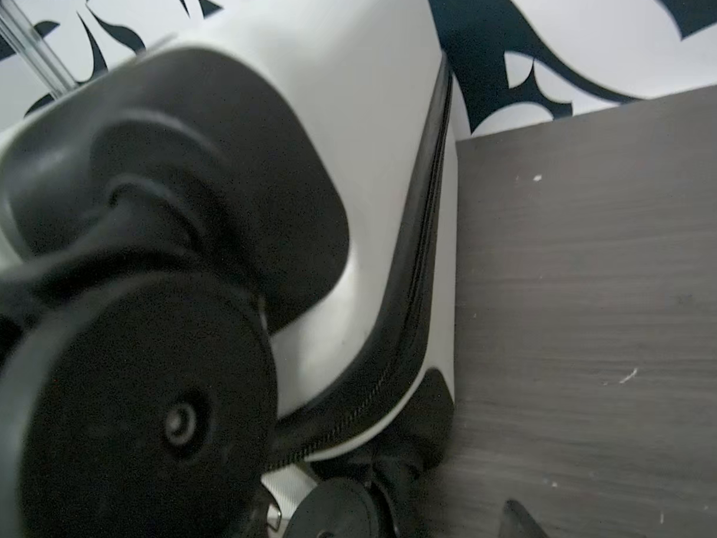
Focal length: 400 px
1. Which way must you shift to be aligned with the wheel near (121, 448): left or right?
left
